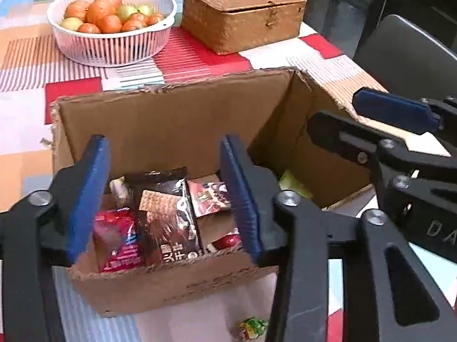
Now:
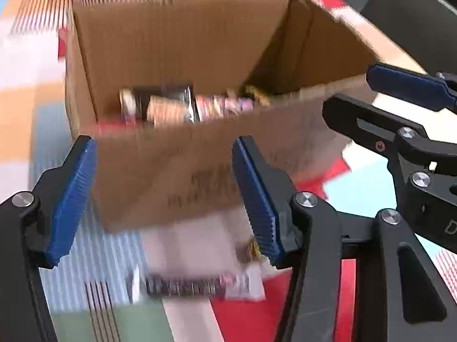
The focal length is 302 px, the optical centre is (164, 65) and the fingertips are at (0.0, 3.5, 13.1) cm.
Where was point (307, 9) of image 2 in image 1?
[308, 88]
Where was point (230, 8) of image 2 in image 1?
[227, 89]
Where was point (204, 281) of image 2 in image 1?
out of view
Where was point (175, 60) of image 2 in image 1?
[169, 145]
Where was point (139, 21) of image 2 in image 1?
[130, 109]
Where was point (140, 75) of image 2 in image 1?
[131, 159]
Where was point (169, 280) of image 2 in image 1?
out of view
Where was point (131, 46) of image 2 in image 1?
[121, 133]
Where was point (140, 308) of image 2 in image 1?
out of view
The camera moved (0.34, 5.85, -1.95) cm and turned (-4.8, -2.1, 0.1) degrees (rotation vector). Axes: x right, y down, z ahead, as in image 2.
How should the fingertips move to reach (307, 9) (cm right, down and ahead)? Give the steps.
Match in image 1: (308, 88)
Lens distortion: too large to triangulate
Depth by eye ≈ 27.9 cm
Right of the camera ≈ 14.5 cm
Down from the camera ≈ -5.7 cm
Offset = (right, down, depth) - fingertips = (14.5, -5.7, 27.9) - (0.0, 3.5, 13.1) = (14.5, -9.2, 14.8) cm
Between the fingers? no
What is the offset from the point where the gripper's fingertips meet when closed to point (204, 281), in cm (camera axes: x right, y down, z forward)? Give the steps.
Match in image 1: out of view, so can't triangulate
Depth by eye ≈ 19.1 cm
Right of the camera ≈ 3.2 cm
Down from the camera ≈ 16.9 cm
Offset = (right, down, depth) - fingertips = (3.2, 16.9, 19.1) - (0.0, 3.5, 13.1) = (3.2, 13.4, 6.0) cm
Between the fingers? no
